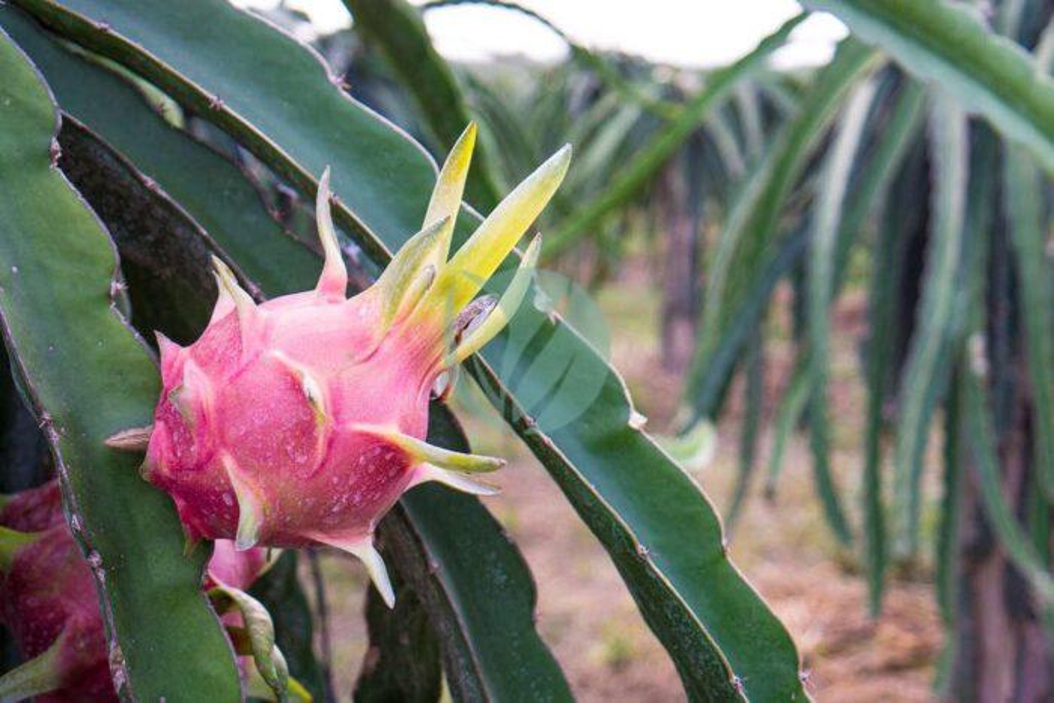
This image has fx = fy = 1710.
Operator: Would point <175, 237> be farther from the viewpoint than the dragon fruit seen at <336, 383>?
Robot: yes
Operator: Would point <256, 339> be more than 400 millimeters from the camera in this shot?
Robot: yes
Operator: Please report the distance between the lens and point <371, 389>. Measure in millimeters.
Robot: 520 millimeters
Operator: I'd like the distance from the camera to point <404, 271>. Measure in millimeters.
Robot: 528 millimeters
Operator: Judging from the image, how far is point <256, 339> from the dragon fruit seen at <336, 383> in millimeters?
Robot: 28 millimeters
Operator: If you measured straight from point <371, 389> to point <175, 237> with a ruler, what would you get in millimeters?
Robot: 158 millimeters
